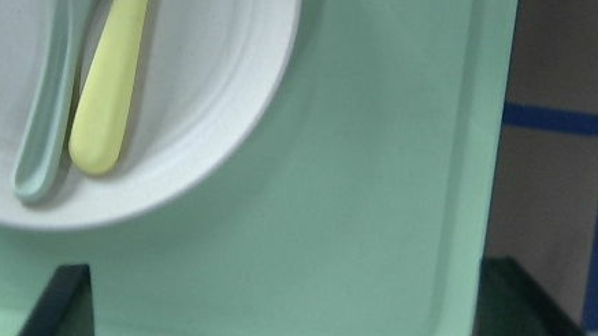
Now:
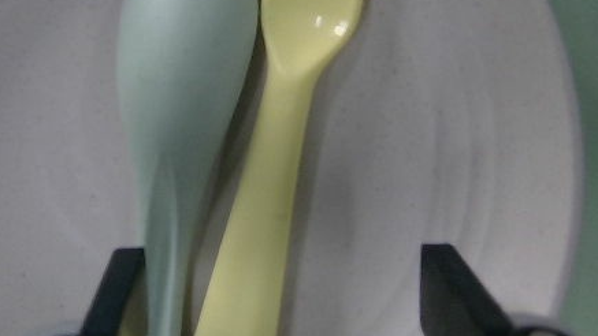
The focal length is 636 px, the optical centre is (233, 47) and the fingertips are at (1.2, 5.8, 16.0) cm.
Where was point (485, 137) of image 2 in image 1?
out of view
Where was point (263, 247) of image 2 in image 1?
[125, 39]
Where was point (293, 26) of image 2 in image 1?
out of view
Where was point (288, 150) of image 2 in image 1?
out of view
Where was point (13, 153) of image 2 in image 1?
out of view
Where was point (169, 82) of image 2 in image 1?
out of view
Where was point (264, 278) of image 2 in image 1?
[125, 61]
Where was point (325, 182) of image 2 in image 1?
[167, 5]
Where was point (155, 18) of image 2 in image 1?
out of view
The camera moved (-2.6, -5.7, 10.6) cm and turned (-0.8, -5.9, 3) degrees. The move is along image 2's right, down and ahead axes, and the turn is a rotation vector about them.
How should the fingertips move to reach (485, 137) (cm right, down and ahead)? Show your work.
In image 1: out of view, so can't triangulate
Depth ≈ 15.9 cm
Right of the camera = (x − centre x) × depth / focal length = (485 − 233) × 15.9 / 636 = 6.3 cm
Down from the camera = (y − centre y) × depth / focal length = (137 − 47) × 15.9 / 636 = 2.2 cm
Offset = (right, down, depth) − fingertips = (6.3, 2.2, 15.9) − (1.2, 5.8, 16.0) = (5.1, -3.6, -0.1) cm
Between the fingers? no
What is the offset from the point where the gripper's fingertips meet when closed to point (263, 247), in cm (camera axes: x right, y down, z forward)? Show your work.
In image 1: (125, 39)
Lens distortion: small
With the camera's turn undone = (125, 39) rotated by (0.8, 5.9, -3) degrees = (191, 34)
Shift in y = 34 − 247 = -213 px
Pixels from centre = 34 − 47 = -13 px
Depth = (focal length × move down − pixels from centre × move ahead) / shift = (636 × (-5.7) − (-13) × 10.6) / (-213) = (-3625.2 − (-137.8)) / (-213) = -3487.4 / (-213) = 16.4 cm
Right of the camera = (x − centre x) × depth / focal length = (263 − 233) × 16.4 / 636 = 0.8 cm
Down from the camera = (y − centre y) × depth / focal length = (247 − 47) × 16.4 / 636 = 5.2 cm
Offset = (right, down, depth) − fingertips = (0.8, 5.2, 16.4) − (1.2, 5.8, 16.0) = (-0.4, -0.6, 0.4) cm
Between the fingers? yes
